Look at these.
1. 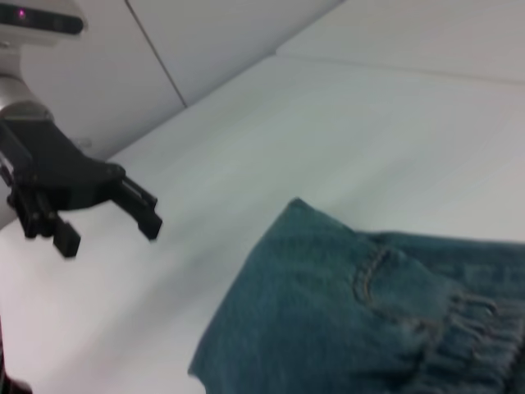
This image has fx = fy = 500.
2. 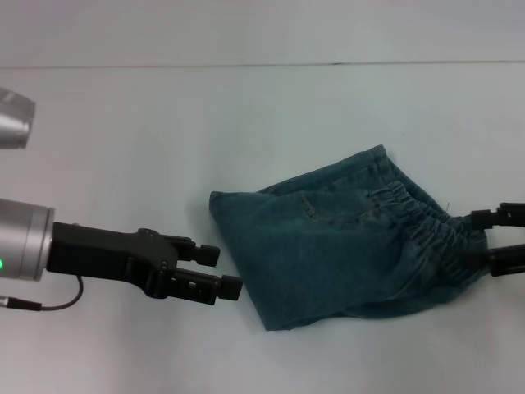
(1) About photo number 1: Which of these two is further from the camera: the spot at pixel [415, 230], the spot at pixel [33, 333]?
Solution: spot at pixel [33, 333]
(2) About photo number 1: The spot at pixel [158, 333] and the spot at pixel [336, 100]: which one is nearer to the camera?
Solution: spot at pixel [158, 333]
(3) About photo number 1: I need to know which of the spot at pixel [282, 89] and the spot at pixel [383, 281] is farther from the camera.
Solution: spot at pixel [282, 89]
